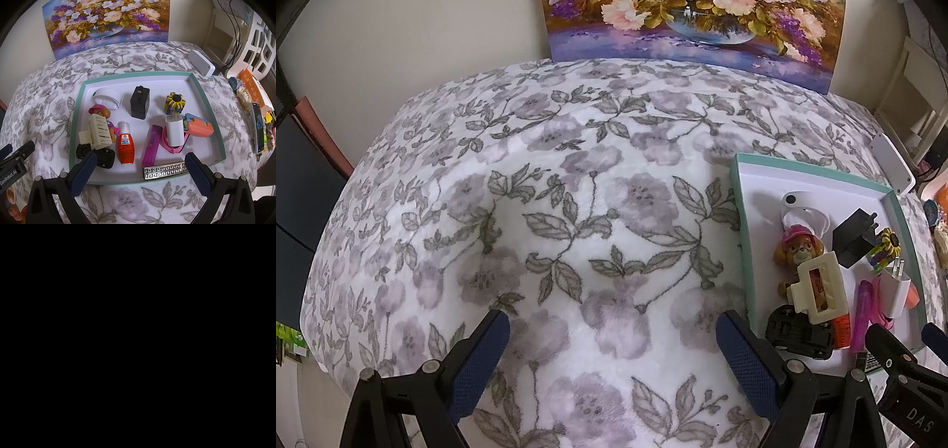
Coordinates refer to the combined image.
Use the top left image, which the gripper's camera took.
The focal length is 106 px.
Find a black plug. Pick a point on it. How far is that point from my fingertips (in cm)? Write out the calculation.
Where the fingertips would meet: pixel (140, 150), depth ≈ 12.9 cm
Black plug: pixel (139, 103), depth ≈ 17.4 cm
Ahead = object depth - fingertip depth = 17.4 - 12.9 = 4.5 cm
Right of the fingertips ≈ -0.2 cm
Down from the fingertips ≈ -6.7 cm
Total distance = √(ahead² + right² + down²) = √(4.5² + (-0.2)² + (-6.7)²) = 8.1 cm
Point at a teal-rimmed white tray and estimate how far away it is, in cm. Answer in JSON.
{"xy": [216, 123], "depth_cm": 18.2}
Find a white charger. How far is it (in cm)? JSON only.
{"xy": [174, 129], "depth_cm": 15.2}
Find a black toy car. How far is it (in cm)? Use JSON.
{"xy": [103, 155], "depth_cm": 16.0}
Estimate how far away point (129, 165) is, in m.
0.178
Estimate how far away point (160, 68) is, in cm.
29.1
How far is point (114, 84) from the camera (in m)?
0.258
